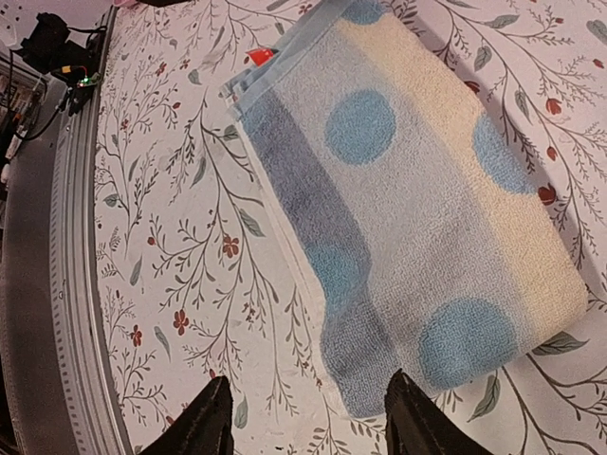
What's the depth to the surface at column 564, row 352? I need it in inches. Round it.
5 in
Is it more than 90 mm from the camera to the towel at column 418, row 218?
Yes
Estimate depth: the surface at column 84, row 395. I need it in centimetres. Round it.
27 cm
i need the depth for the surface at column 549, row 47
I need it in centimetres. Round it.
14 cm
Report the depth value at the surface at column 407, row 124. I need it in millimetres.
154 mm
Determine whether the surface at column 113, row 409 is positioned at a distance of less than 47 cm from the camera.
Yes
